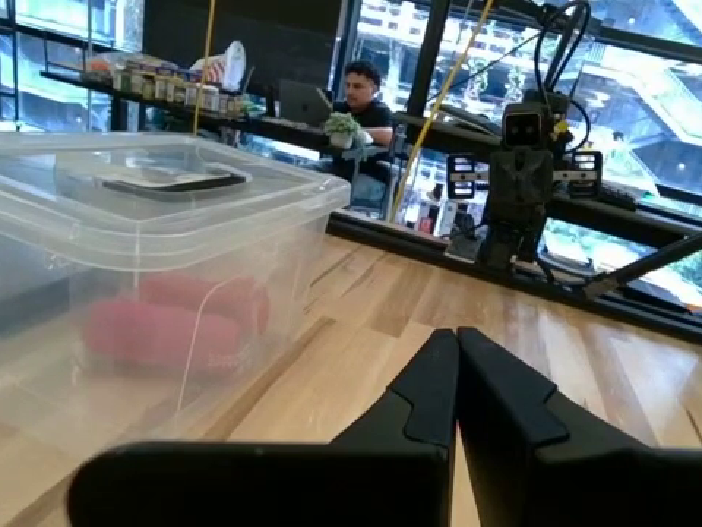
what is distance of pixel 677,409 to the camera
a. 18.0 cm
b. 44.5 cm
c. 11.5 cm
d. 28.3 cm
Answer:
b
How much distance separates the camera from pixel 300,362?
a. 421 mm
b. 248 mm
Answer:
a
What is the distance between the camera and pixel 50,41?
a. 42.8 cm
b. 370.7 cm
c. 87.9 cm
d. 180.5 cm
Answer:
b
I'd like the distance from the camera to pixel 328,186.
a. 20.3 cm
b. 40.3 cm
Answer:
b
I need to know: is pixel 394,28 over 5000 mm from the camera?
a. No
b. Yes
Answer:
a
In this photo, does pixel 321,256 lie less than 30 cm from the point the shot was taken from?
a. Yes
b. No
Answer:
b
